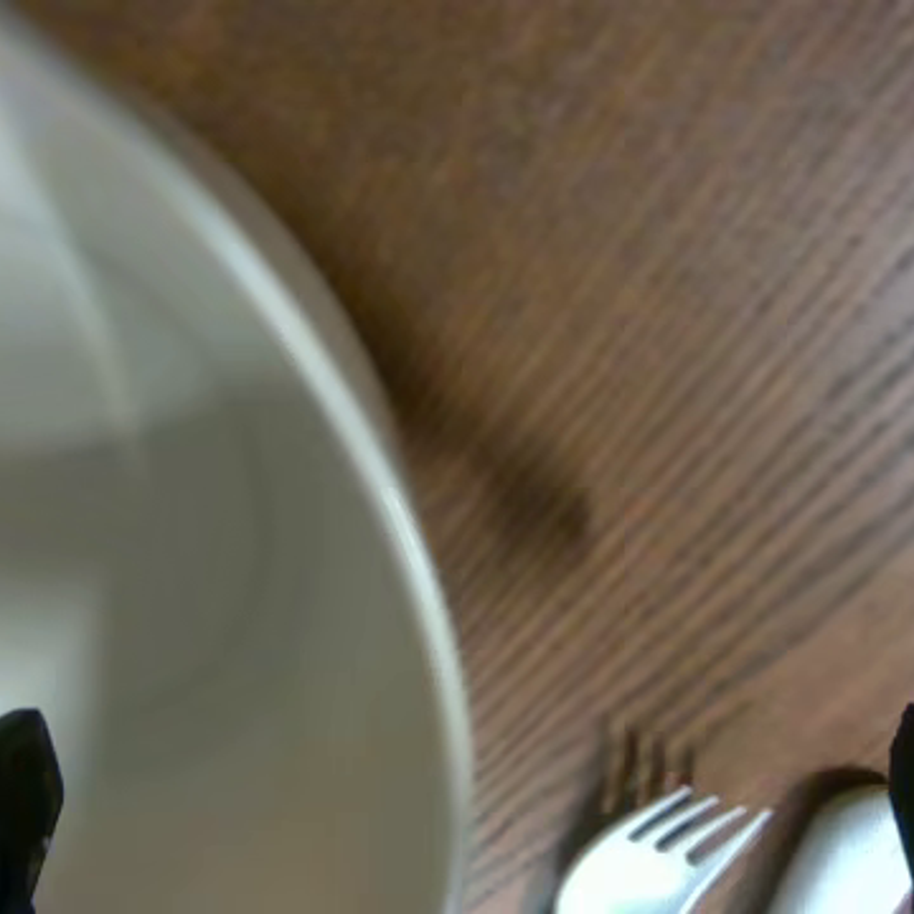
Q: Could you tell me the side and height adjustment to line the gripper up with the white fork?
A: 3.5 cm to the right, 6.5 cm down
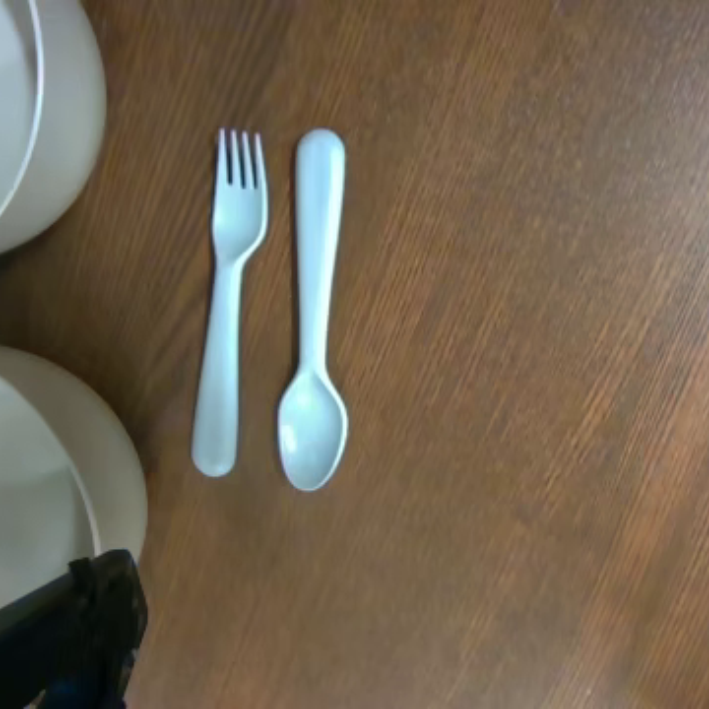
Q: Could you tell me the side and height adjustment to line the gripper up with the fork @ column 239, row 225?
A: 9.6 cm to the left, 0.4 cm up
